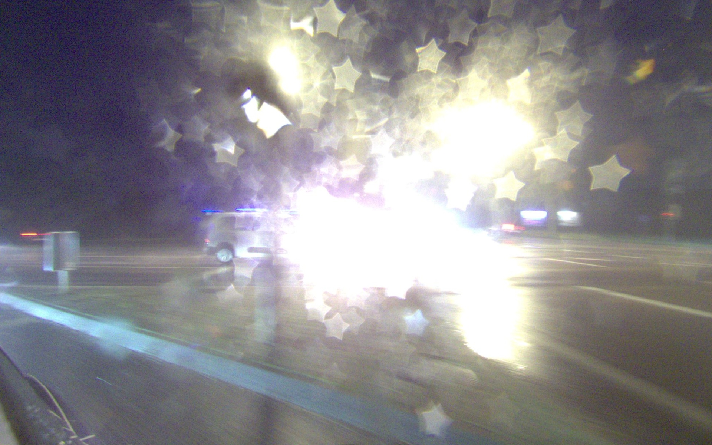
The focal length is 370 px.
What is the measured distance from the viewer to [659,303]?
6374 millimetres

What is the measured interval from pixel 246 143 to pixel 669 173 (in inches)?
1553

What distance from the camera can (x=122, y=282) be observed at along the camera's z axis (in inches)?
384

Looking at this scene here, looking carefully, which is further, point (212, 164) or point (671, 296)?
point (212, 164)

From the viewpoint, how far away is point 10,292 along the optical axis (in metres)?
8.61

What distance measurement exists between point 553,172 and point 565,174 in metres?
1.23

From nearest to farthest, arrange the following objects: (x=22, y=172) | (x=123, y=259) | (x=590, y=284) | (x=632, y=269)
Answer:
(x=590, y=284) → (x=632, y=269) → (x=123, y=259) → (x=22, y=172)

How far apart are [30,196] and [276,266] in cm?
5730

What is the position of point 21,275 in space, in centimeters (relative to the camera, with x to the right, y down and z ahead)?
(-986, 158, 1108)

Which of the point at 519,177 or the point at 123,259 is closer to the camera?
the point at 123,259

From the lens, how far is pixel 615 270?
10.6 m

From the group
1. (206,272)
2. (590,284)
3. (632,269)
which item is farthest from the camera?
(206,272)

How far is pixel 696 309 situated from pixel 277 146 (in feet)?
22.7

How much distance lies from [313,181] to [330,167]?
2750 centimetres

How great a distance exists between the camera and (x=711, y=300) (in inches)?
256

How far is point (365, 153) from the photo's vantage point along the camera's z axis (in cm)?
631

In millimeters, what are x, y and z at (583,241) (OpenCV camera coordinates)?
(22141, 1918, 35090)

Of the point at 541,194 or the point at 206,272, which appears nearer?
the point at 206,272

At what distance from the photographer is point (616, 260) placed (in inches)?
526

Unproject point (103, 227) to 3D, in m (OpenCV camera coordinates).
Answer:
(-25.91, 0.64, 38.75)

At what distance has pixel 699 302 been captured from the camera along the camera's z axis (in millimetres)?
6362

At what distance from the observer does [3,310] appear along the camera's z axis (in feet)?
21.9

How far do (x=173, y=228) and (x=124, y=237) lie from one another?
4898mm
